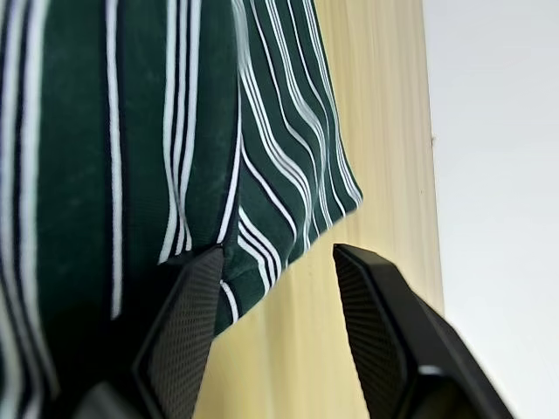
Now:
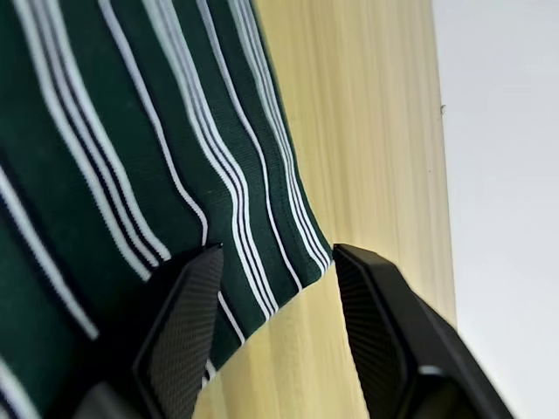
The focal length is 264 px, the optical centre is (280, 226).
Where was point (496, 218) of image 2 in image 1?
[502, 237]
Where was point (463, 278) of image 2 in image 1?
[469, 295]
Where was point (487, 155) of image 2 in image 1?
[494, 178]
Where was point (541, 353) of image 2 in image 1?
[545, 375]
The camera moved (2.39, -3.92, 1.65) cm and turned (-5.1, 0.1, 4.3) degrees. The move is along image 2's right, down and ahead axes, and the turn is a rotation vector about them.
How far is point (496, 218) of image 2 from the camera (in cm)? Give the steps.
In image 1: (502, 237)
Lens distortion: small
Corrected for the turn = (502, 237) rotated by (5.1, -0.1, -4.3) degrees = (501, 197)
Shift in y = 197 - 218 = -21 px
Pixels from centre = 197 - 226 = -29 px
Depth = (focal length * move down - pixels from centre * move ahead) / shift = (264 * (-3.92) - (-29) * 1.65) / (-21) = (-1034.88 - (-47.85)) / (-21) = -987.03 / (-21) = 47.0 cm
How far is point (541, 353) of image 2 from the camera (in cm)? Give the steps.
In image 1: (545, 375)
Lens distortion: too large to triangulate
Depth: about 46.0 cm
